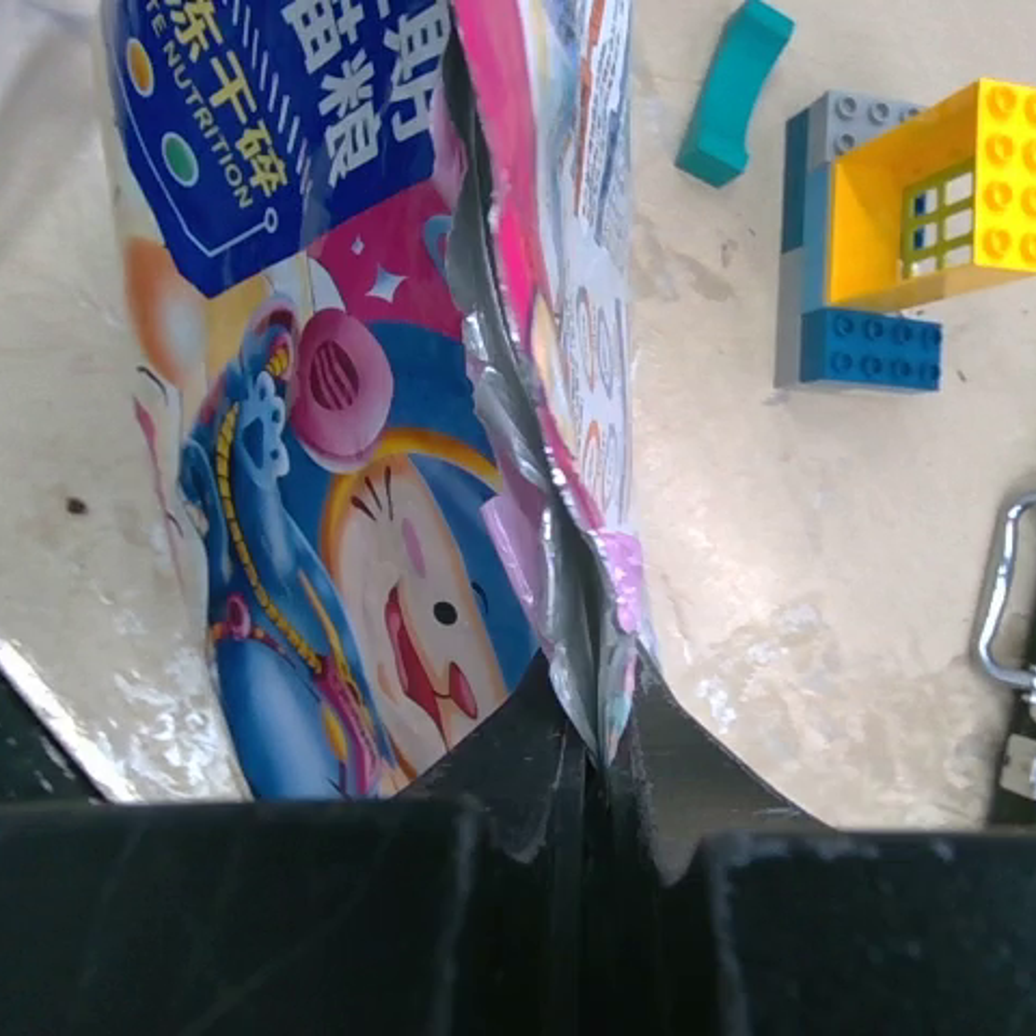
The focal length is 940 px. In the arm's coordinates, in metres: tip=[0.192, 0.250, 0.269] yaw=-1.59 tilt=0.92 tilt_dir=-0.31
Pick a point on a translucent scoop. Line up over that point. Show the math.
Translucent scoop: pixel (7, 117)
Spot straight below the gripper: (377, 626)
Error right in the image ≈ -0.131 m
Error up in the image ≈ 0.174 m
Image right, in the arm's axes = (cos(yaw), sin(yaw)) = (cos(-1.59), sin(-1.59)) = (-0.019, -1.000)
Image up, in the arm's axes = (-sin(yaw), cos(yaw)) = (1.000, -0.019)
Move = error right × image right + error up × image up = -0.131 × (-0.019, -1.000) + 0.174 × (1.000, -0.019) = (0.176, 0.128) m
Goal = tip + move = (0.192, 0.250) + (0.176, 0.128) = (0.368, 0.378) m
Length of the move = √(0.176² + 0.128²) = 0.218 m
Already lined up (within 0.02 m)? 0.218 ≥ 0.02, so no
